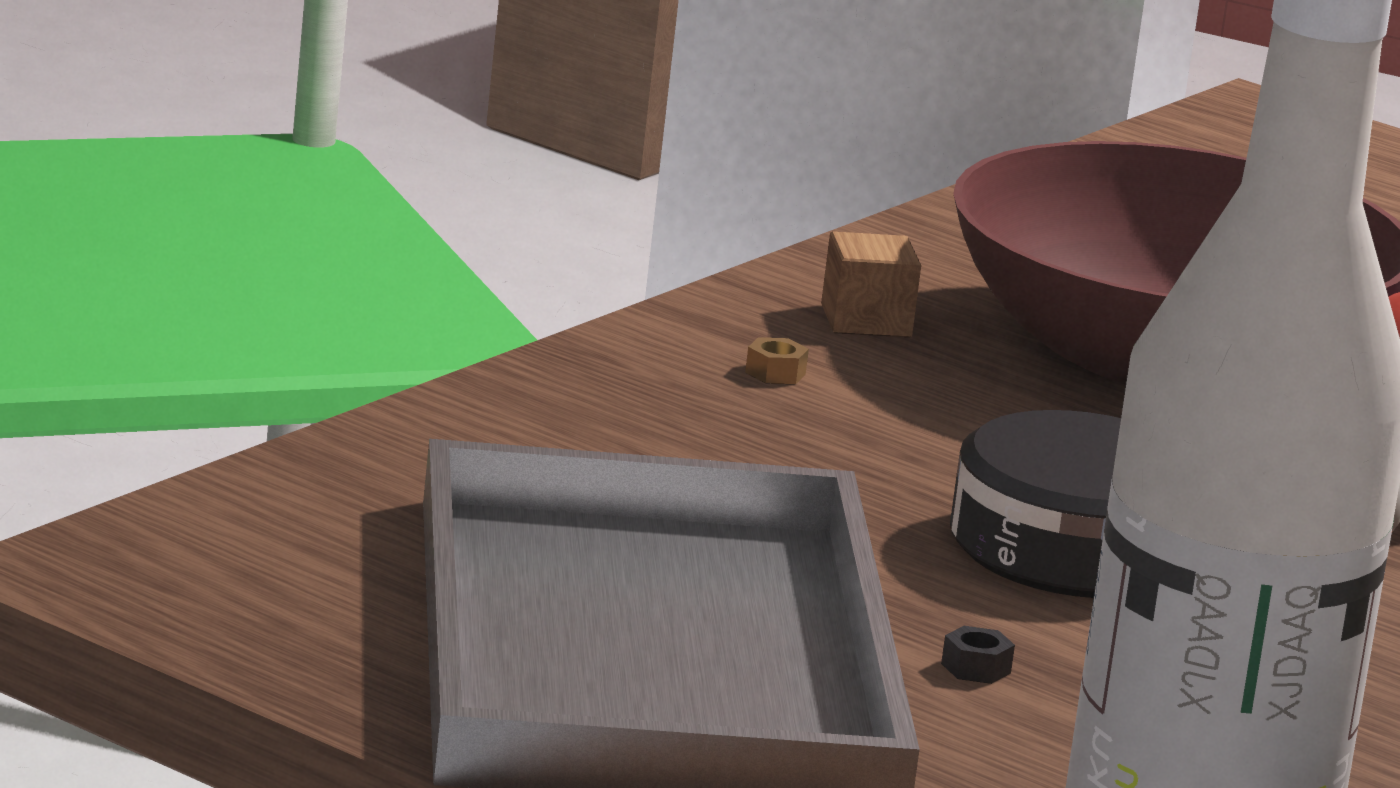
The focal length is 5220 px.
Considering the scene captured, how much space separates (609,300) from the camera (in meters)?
4.501

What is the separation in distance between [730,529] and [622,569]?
5.5cm

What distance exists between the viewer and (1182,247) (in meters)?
1.980

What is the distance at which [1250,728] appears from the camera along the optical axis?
4.548 feet

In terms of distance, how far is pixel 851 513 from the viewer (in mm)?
1695

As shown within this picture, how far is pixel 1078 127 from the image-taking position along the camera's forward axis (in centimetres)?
366.9

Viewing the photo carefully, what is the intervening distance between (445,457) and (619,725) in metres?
0.200

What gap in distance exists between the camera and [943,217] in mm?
2045

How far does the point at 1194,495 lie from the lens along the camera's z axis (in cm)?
136.8

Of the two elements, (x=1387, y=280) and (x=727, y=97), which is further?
(x=727, y=97)

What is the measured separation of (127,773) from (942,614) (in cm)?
193.2

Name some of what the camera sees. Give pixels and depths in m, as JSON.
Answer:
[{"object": "tray", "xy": [655, 625], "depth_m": 1.644}, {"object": "nut", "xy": [977, 654], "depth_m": 1.635}]

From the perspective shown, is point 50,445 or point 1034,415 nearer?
point 1034,415

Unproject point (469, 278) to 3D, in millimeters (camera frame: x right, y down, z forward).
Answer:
(-141, -71, 3195)

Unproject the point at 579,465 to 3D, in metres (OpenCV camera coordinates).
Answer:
(-0.040, 0.023, 1.715)

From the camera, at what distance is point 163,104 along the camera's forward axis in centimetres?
485.4

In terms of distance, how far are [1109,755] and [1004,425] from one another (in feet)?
1.160

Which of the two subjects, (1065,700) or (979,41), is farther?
(979,41)
